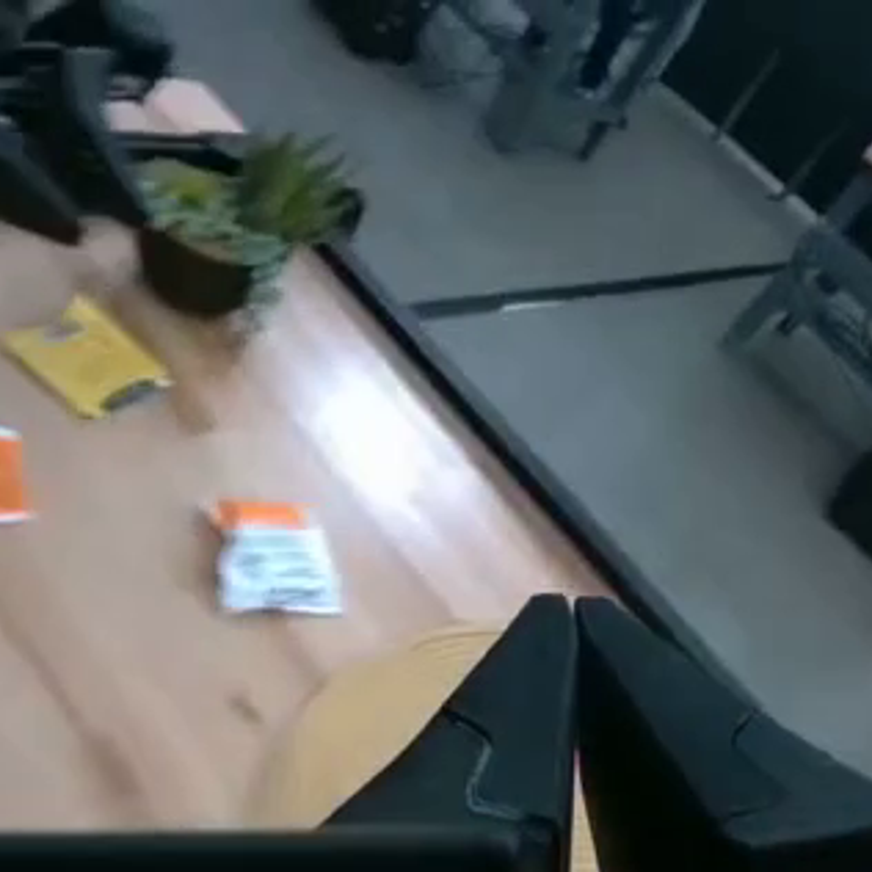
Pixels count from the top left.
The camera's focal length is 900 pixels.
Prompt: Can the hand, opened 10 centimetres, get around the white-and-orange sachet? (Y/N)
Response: Y.

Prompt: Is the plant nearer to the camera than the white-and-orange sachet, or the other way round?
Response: The white-and-orange sachet.

